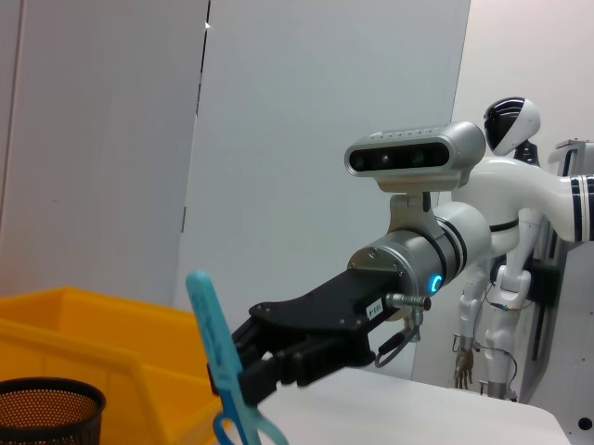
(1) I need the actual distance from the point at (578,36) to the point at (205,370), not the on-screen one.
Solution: 2.47 metres
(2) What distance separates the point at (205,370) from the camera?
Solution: 0.55 metres
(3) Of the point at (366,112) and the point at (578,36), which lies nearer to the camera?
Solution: the point at (366,112)
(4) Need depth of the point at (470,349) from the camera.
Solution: 2.36 metres
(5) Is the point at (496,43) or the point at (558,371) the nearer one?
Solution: the point at (558,371)
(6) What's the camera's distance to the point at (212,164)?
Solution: 0.92 metres
